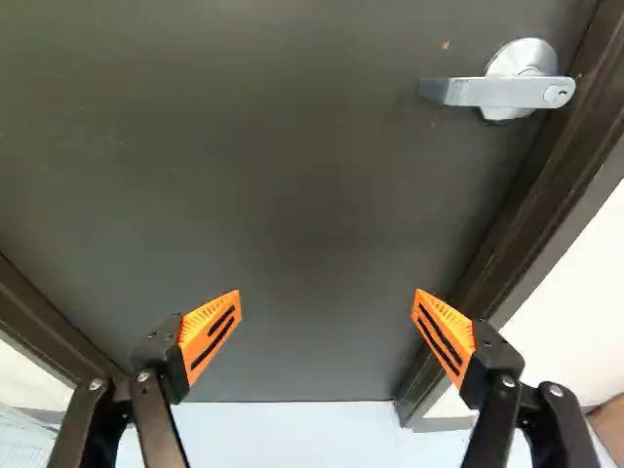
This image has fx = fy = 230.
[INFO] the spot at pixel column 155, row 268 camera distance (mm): 443
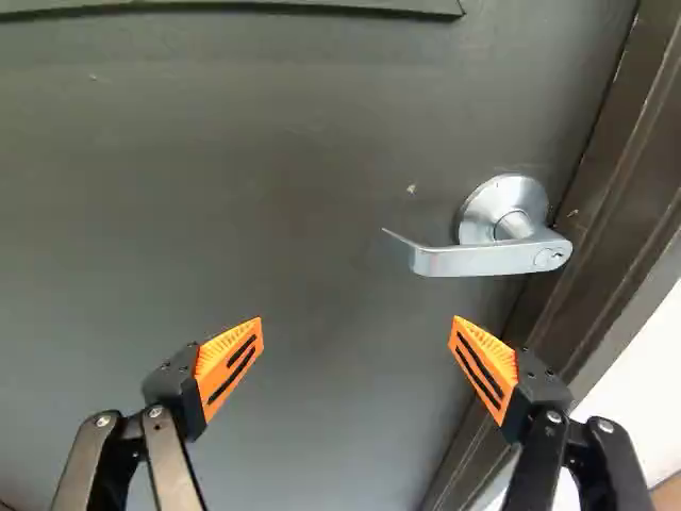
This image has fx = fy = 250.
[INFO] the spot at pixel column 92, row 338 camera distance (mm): 263
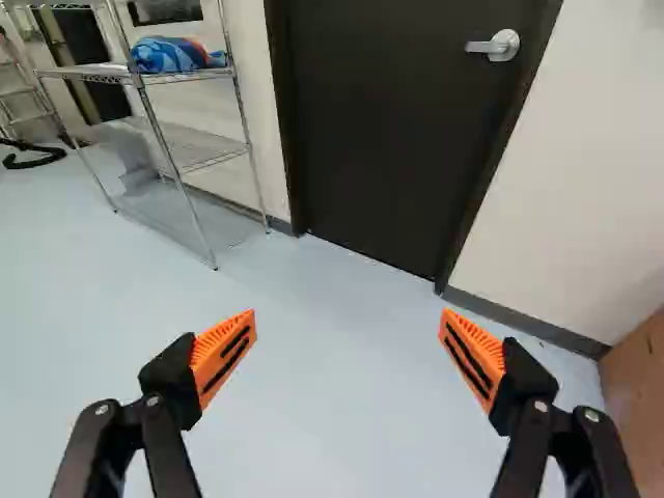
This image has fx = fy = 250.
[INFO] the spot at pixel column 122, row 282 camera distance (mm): 1213
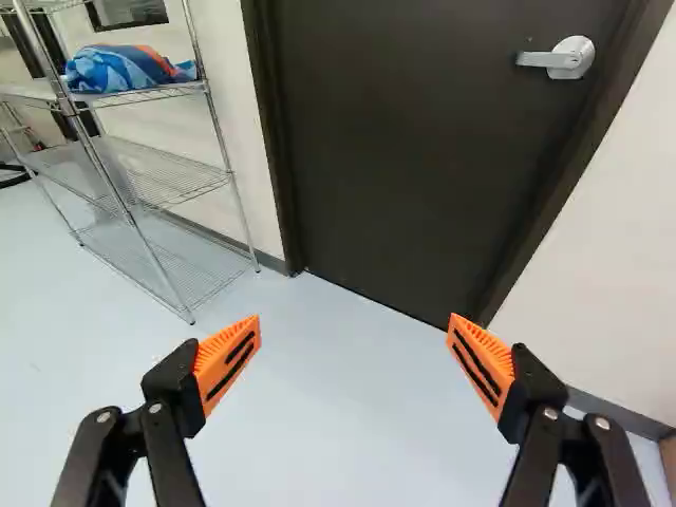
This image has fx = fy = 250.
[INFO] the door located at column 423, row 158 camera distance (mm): 745
